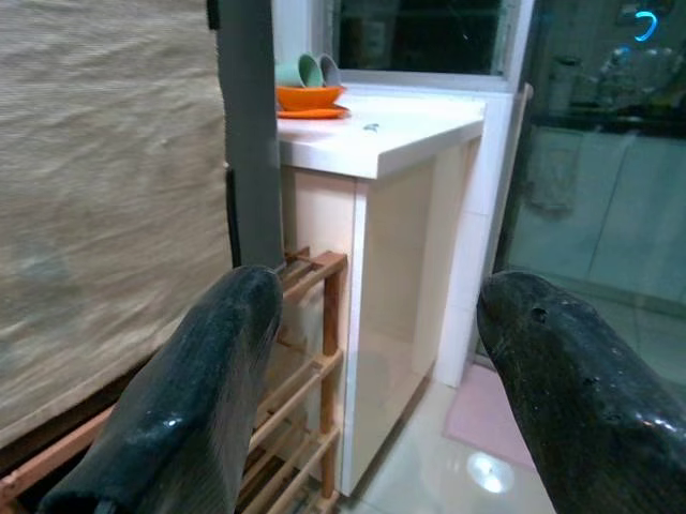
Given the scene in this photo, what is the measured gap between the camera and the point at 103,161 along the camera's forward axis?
0.312m

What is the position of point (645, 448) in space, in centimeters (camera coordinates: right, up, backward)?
(3.8, -2.5, -5.4)

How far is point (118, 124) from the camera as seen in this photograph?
31.5 cm

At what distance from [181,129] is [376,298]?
462 mm

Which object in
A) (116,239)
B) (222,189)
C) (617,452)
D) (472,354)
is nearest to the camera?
(617,452)

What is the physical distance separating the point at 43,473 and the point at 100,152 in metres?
0.243

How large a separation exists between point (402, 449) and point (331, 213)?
2.150ft

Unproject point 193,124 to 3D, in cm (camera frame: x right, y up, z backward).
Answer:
(-12.7, 10.9, -37.1)

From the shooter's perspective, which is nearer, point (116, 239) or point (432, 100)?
point (116, 239)

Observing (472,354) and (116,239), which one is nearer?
(116,239)

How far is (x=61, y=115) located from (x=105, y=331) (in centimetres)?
16.5

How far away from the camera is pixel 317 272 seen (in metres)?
0.617

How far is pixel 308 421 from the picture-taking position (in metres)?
0.777

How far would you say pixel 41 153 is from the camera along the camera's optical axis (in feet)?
0.909

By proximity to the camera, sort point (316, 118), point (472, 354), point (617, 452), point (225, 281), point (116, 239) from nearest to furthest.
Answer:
point (617, 452)
point (225, 281)
point (116, 239)
point (316, 118)
point (472, 354)

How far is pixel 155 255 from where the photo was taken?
0.369 meters

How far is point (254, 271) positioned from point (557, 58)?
1.260 metres

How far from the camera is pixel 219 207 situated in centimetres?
42.2

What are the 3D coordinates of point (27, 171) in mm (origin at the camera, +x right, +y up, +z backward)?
(-198, 51, -272)

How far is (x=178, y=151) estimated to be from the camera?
0.365 meters

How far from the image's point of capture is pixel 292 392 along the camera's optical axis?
0.687 m

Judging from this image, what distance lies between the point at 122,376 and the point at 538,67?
1110 mm

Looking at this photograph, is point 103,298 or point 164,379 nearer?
point 164,379
